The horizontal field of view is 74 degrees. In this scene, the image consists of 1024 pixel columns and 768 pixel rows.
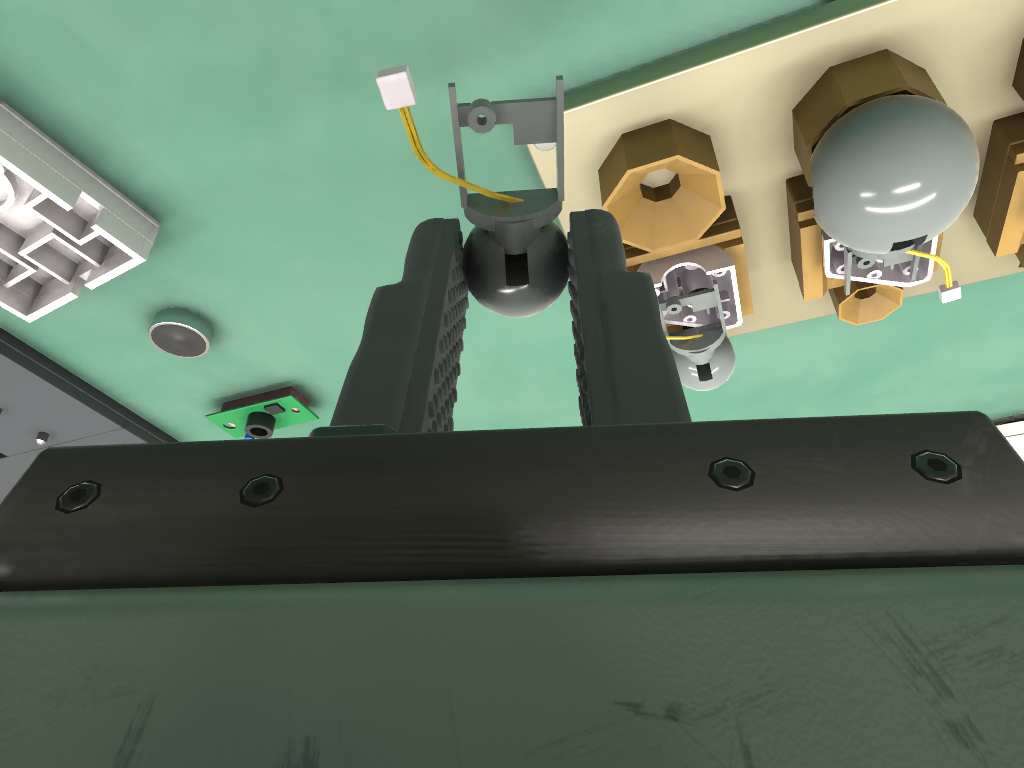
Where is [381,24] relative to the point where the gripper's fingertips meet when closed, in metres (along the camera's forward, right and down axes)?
(0.038, -0.039, -0.074)

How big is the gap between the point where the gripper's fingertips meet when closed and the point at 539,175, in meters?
0.082

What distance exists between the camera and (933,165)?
173 mm

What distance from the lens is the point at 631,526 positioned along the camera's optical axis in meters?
0.067

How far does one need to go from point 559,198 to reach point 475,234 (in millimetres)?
20

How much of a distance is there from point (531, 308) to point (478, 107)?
43mm

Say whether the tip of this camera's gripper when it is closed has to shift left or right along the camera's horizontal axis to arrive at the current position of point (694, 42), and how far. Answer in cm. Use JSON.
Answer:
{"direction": "right", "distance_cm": 5.3}

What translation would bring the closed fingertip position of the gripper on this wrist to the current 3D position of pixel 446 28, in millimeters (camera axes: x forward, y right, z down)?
(39, -20, -73)

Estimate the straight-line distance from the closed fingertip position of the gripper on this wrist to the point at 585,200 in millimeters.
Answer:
90

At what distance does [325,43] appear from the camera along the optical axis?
0.667ft

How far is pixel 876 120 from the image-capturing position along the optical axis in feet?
0.587

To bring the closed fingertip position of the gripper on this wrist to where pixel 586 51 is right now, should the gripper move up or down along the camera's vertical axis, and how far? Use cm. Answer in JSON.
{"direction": "up", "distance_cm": 6.9}

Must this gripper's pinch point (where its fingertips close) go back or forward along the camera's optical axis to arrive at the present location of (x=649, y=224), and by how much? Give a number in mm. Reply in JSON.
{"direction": "forward", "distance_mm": 72}

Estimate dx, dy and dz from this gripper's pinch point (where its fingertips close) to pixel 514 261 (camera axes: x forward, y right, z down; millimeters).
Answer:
(-9, -1, 4)

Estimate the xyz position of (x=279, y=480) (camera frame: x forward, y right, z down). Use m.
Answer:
(0.075, -0.026, 0.011)

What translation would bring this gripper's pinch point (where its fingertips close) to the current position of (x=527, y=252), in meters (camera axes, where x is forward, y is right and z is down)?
(-0.016, 0.002, 0.003)

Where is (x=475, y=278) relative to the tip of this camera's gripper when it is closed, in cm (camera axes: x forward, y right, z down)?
(-1.2, -0.9, 0.8)

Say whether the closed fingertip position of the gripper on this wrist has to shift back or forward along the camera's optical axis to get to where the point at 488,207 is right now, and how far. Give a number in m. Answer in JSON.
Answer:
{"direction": "back", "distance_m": 0.019}

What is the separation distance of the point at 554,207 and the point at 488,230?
0.015m

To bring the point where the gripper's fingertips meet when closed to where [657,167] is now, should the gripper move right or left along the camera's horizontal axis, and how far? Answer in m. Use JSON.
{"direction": "right", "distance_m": 0.044}
